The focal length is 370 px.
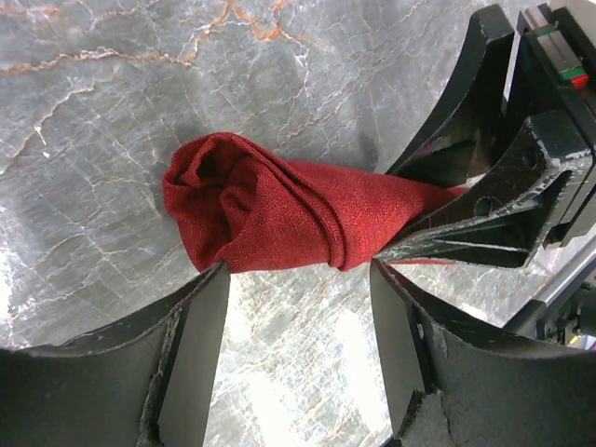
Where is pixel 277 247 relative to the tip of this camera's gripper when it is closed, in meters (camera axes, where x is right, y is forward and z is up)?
(-0.009, 0.001, 0.009)

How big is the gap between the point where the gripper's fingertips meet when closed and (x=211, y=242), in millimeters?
44

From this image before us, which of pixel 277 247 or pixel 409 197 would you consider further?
pixel 409 197

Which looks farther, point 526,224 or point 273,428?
point 273,428

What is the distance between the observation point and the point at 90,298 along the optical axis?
0.154m

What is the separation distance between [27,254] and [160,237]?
50 millimetres

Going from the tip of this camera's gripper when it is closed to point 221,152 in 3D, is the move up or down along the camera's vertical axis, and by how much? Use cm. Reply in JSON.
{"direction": "up", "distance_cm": 5.1}

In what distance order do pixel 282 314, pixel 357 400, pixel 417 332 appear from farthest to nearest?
pixel 357 400 → pixel 282 314 → pixel 417 332

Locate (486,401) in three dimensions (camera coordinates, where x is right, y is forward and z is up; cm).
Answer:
(2.8, 5.6, -2.7)

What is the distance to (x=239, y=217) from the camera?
0.157 metres

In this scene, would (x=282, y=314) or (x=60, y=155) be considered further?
(x=282, y=314)

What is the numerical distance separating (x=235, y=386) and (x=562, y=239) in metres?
0.184

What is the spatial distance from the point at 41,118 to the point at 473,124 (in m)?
0.186

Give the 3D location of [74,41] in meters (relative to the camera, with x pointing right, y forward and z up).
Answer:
(-0.088, 0.139, 0.071)

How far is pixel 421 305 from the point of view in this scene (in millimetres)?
94

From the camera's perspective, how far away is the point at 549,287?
17.05 inches

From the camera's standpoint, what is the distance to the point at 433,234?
0.181 metres

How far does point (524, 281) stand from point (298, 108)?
33.3 cm

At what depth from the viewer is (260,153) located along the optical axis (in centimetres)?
15.6

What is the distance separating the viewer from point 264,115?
189mm

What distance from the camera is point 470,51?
0.153 meters

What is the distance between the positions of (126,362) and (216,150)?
0.113 metres

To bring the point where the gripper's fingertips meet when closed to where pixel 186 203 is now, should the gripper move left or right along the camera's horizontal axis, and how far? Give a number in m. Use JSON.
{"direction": "left", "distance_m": 0.051}

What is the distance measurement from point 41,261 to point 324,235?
0.372 feet

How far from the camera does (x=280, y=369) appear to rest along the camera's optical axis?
21.6 centimetres

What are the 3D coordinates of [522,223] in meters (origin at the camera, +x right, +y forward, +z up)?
(0.104, 0.172, 0.001)

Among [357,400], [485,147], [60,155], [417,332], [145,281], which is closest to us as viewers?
[417,332]
